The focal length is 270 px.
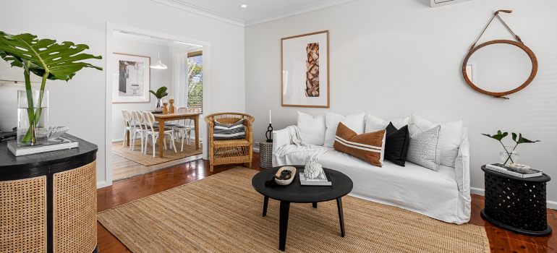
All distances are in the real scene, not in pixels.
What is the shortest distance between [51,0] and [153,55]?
4.28 metres

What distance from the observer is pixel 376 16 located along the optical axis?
362 centimetres

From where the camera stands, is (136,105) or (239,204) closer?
(239,204)

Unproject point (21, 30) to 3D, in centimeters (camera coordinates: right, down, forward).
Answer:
(-256, -96, 265)

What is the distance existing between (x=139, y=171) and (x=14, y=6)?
233 centimetres

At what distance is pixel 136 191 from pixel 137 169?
1009mm

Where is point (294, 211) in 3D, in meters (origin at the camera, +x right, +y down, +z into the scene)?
(0.16, 0.83, 2.61)

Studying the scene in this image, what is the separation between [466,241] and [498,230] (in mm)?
433

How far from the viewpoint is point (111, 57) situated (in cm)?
329

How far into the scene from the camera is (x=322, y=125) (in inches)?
155

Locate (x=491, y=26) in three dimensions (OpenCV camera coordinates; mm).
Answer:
(2296, -1080, 2867)

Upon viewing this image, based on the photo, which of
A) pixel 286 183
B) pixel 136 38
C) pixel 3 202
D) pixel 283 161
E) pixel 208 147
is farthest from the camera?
pixel 136 38

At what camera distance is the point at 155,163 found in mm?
4352

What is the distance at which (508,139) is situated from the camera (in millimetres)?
2854

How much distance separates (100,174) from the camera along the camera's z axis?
3.27m

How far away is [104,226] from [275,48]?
3.60m

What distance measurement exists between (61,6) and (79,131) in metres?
1.38

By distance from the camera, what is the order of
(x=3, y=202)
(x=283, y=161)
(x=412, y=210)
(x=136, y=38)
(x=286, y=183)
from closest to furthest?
(x=3, y=202) → (x=286, y=183) → (x=412, y=210) → (x=283, y=161) → (x=136, y=38)

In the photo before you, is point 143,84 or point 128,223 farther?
point 143,84

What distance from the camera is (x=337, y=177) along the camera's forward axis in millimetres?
2357

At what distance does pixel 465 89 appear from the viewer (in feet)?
9.98

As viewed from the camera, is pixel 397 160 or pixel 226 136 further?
pixel 226 136

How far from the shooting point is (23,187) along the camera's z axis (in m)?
1.38
